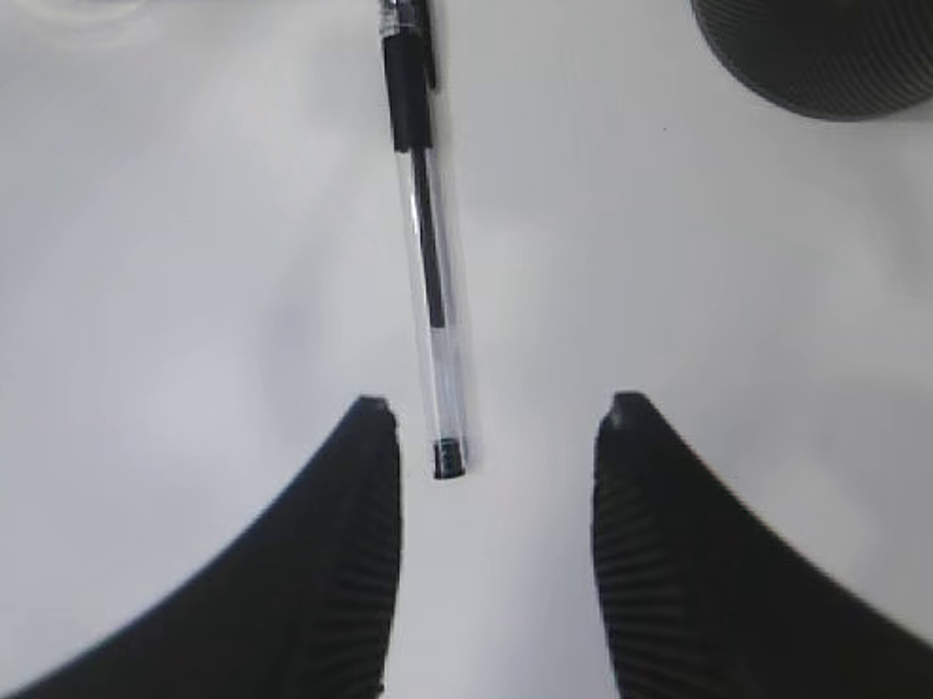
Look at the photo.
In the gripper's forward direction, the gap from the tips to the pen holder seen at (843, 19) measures 6.9 centimeters.
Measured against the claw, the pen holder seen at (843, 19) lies right.
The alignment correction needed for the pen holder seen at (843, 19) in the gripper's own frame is 6.6 centimeters right and 3.8 centimeters up.
